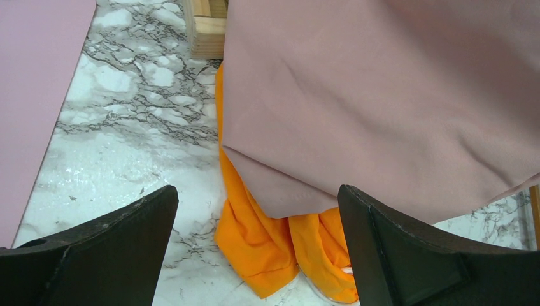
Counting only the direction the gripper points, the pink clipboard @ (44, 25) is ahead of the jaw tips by 17.1 cm.
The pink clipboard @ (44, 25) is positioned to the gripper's left.
